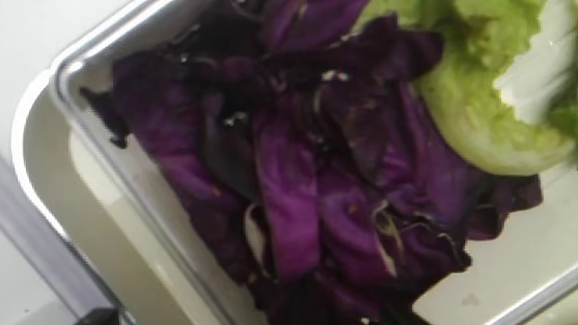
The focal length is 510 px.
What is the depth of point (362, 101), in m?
0.161
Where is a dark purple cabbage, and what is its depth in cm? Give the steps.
Location: (274, 113)
Endpoints: (201, 236), (441, 53)
Size in pixels = √((441 - 201)² + (236 - 53)²) = 302 px
Real size ≈ 9.4 cm
Distance = focal length · real size / size in pixels = 510 · 9.4 / 302 = 15.9 cm
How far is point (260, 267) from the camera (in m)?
0.166
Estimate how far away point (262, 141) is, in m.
0.158
